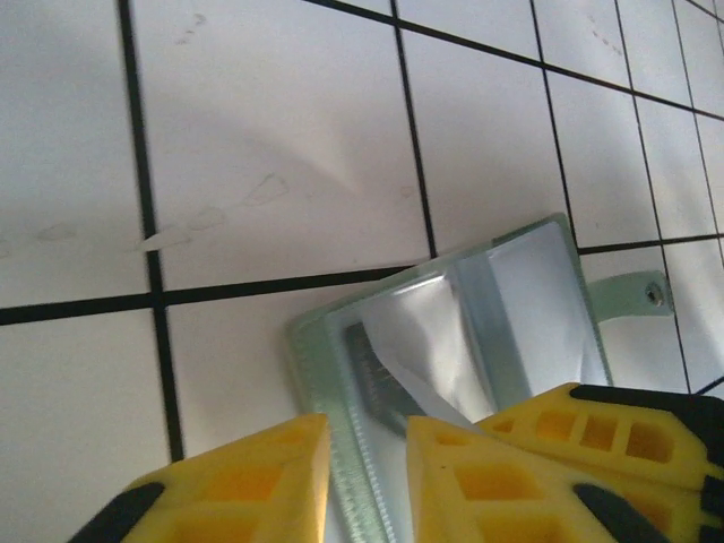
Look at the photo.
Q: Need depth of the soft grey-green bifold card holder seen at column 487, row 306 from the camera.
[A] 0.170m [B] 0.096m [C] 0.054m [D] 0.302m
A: A
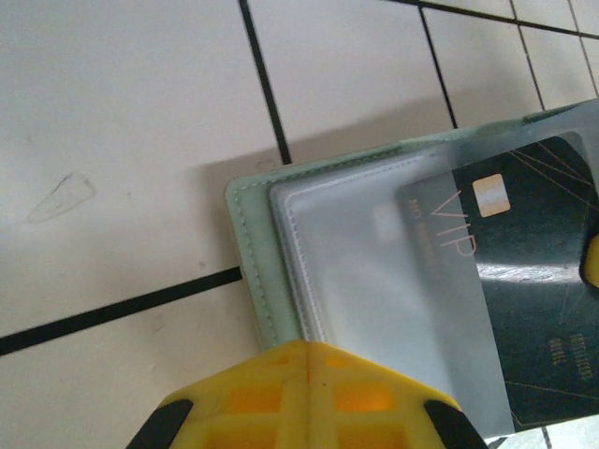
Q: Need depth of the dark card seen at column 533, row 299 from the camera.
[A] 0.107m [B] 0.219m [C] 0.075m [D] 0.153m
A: A
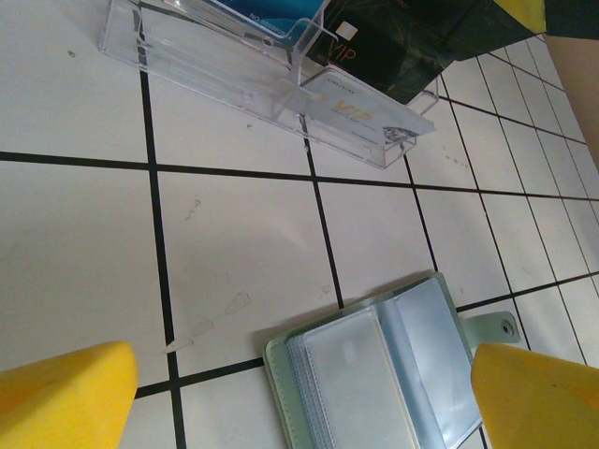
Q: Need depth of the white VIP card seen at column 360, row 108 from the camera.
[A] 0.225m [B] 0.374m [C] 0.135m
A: A
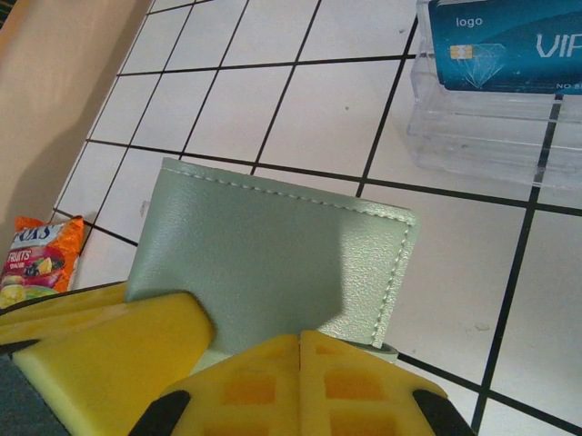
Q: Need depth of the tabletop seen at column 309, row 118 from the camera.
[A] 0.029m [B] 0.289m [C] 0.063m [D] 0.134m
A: B
